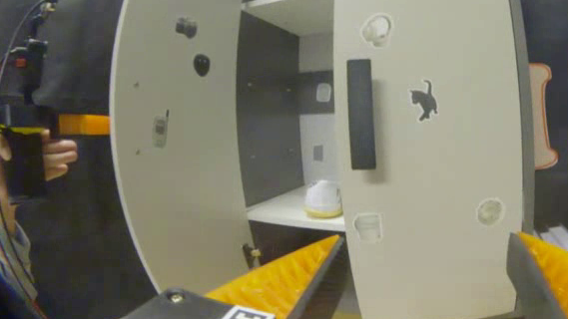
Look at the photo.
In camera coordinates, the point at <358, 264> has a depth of 389 millimetres.
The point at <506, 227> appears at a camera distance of 353 millimetres.
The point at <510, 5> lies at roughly 318 millimetres from the camera.
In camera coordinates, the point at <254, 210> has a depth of 658 millimetres.
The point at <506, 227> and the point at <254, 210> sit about 467 millimetres from each other.
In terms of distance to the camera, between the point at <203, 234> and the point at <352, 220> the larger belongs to the point at <203, 234>.
